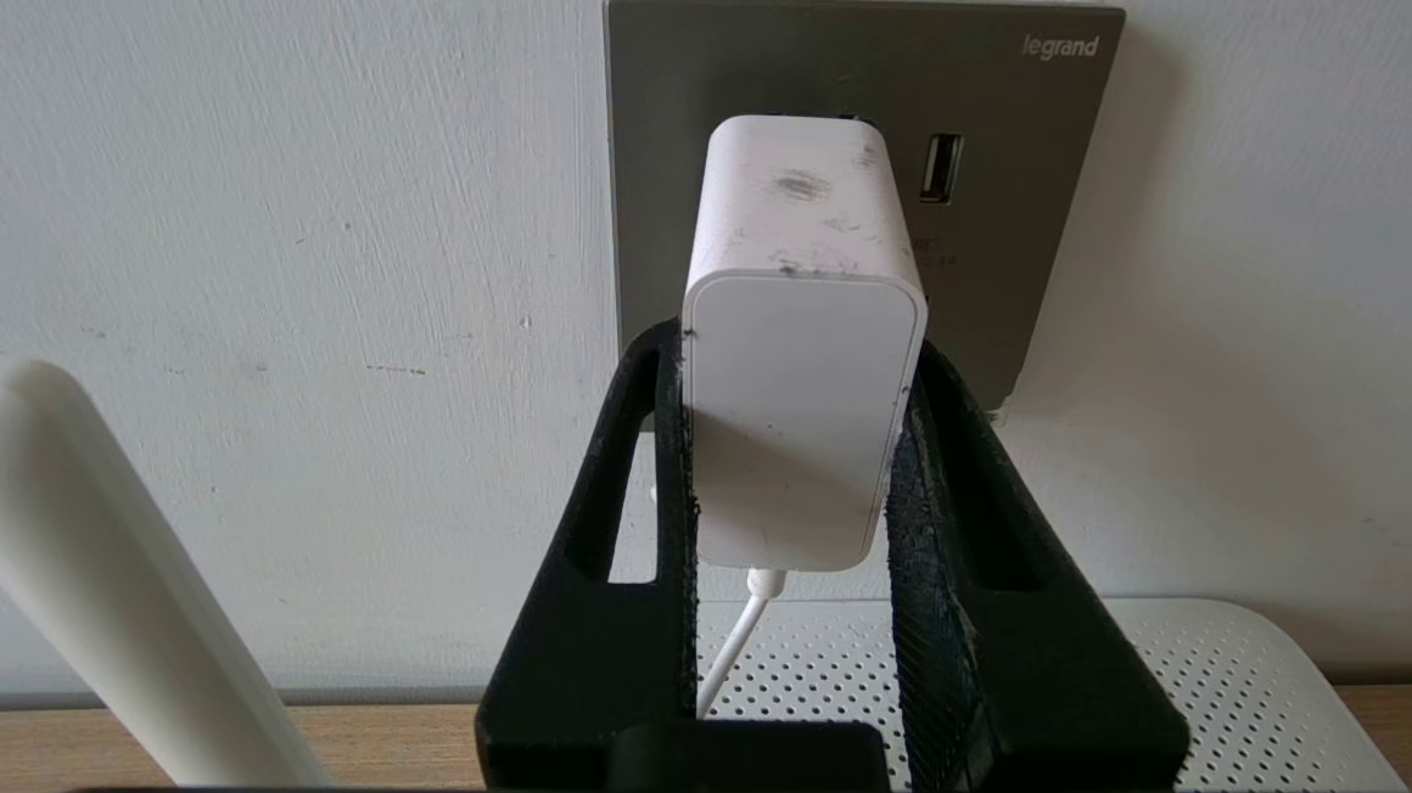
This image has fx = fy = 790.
(1) Measure the straight-line distance from the white adapter @ (800, 394) to the dark grey wall socket @ (1027, 176).
Solution: about 3.0 inches
(2) How much jaw opening does the white adapter @ (800, 394) require?
Solution: about 1.2 inches
(3) Can you estimate how long the white adapter @ (800, 394) is?
Solution: about 3.0 inches
(4) Which is nearer in depth, the white adapter @ (800, 394) or the router antenna @ (91, 577)?
Solution: the router antenna
